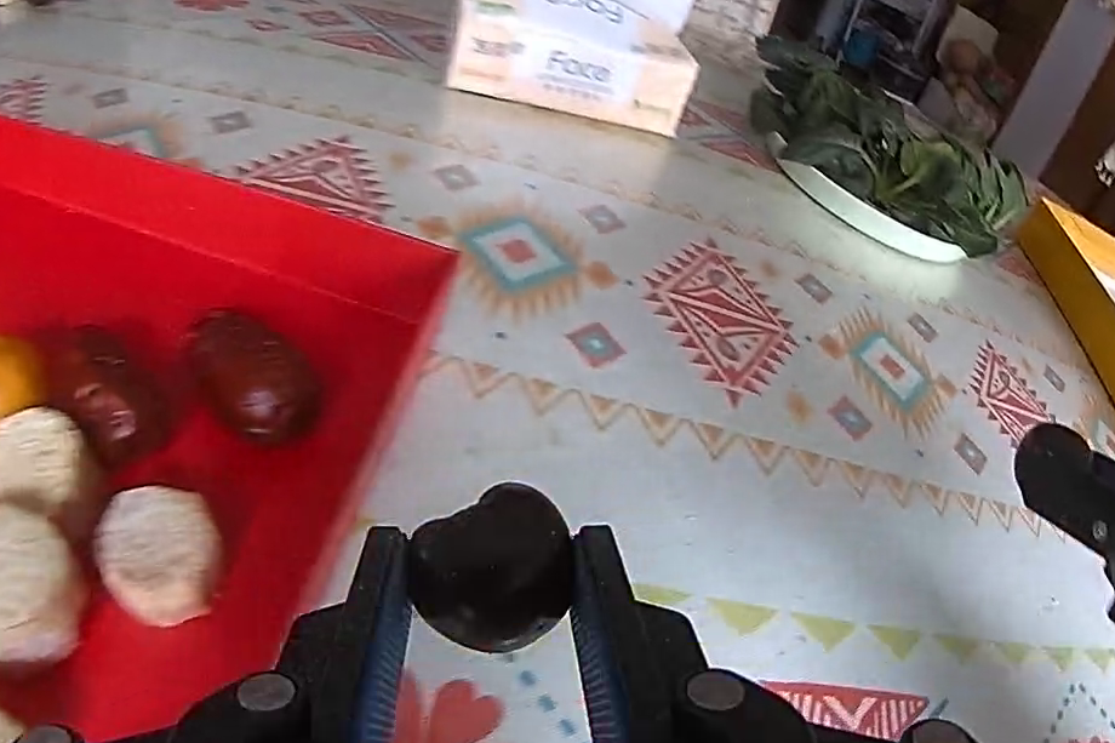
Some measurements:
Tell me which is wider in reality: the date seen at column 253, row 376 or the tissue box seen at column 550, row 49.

the tissue box

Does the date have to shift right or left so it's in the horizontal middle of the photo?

right

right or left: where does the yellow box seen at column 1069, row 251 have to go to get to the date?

left

